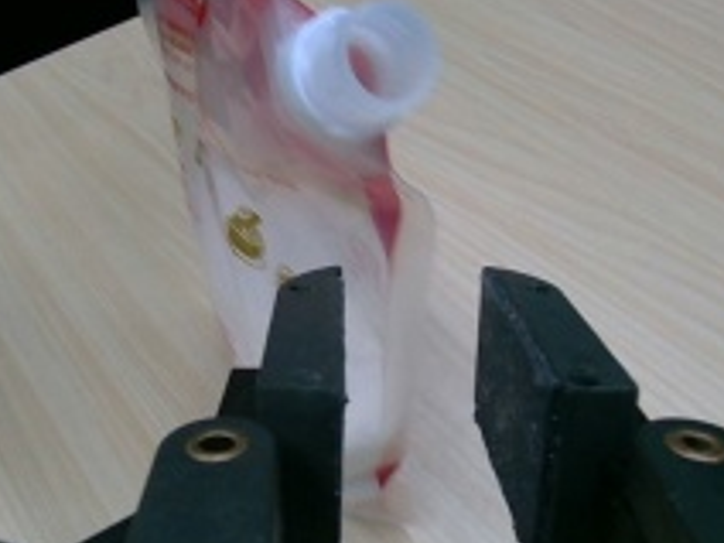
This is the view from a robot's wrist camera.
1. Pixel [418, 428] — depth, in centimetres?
28.8 centimetres
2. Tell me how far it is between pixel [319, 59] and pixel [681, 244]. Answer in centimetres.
27.6 centimetres
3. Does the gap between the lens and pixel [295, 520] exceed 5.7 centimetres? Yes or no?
Yes
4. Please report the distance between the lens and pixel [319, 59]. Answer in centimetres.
11.4 centimetres
